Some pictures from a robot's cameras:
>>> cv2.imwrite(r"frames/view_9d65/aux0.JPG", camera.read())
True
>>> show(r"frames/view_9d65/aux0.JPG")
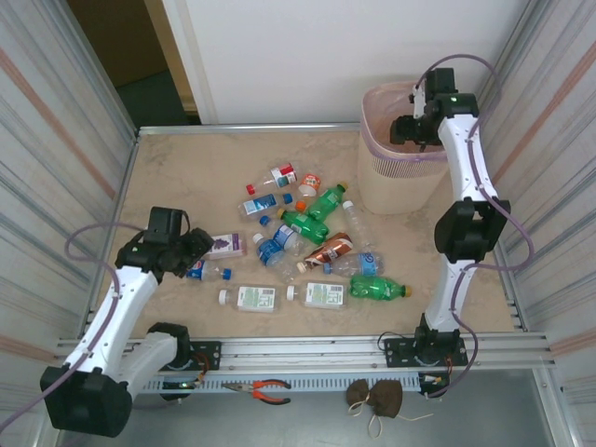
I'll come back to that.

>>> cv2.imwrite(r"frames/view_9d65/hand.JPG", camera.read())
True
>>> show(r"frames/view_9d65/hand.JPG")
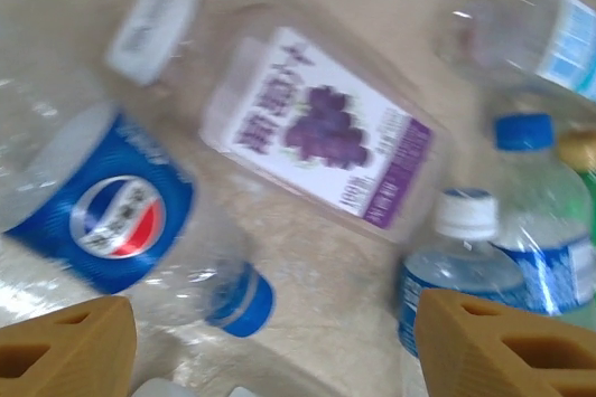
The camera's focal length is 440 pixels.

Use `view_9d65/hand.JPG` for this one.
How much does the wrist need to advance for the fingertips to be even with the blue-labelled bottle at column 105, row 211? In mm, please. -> 42 mm
